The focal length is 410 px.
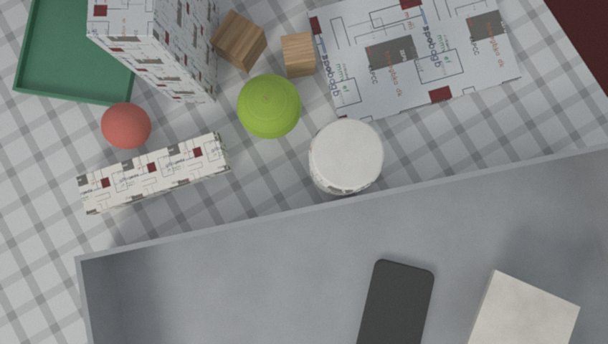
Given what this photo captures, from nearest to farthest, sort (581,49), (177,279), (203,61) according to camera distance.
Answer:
(203,61) < (177,279) < (581,49)

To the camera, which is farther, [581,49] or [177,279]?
[581,49]

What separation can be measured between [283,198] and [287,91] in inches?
5.33

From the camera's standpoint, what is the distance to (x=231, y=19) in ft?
1.603

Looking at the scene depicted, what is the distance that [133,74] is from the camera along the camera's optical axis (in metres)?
0.527

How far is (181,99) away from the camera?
20.10 inches

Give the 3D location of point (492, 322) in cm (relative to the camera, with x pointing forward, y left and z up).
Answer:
(44.5, -20.4, -16.4)

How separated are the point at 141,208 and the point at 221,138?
0.135 meters

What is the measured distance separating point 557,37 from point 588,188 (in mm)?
196

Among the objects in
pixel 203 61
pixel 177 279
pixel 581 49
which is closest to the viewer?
pixel 203 61

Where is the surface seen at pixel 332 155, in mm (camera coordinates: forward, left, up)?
(391, -27, 15)

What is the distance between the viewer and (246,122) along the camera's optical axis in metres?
0.472

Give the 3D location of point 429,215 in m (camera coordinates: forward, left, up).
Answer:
(0.510, -0.155, -0.054)

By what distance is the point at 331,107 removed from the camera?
52.6 cm

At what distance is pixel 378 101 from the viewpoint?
51.6 cm

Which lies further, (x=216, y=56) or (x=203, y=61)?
(x=216, y=56)

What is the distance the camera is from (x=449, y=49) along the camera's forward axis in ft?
1.706

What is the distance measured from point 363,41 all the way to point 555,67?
0.811ft

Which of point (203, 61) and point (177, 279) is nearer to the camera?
point (203, 61)

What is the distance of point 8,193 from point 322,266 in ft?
1.343

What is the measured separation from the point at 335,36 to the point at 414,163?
0.624 feet

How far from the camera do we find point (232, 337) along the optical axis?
50.2cm

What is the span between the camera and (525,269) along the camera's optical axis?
503 millimetres
